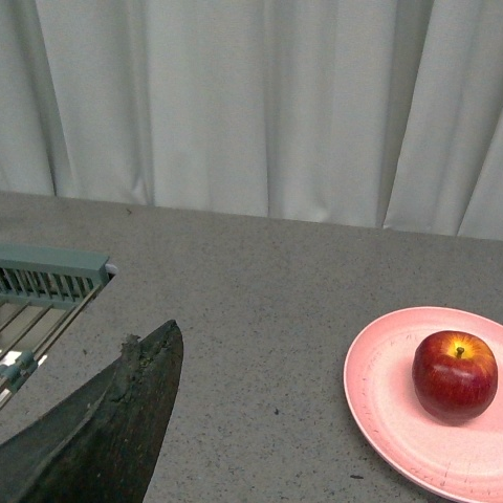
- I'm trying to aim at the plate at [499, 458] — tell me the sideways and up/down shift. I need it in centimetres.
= 15.8 right / 27.7 down
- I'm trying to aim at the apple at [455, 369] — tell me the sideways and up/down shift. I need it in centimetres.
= 11.5 right / 20.2 down
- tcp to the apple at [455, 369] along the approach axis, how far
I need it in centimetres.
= 19.0
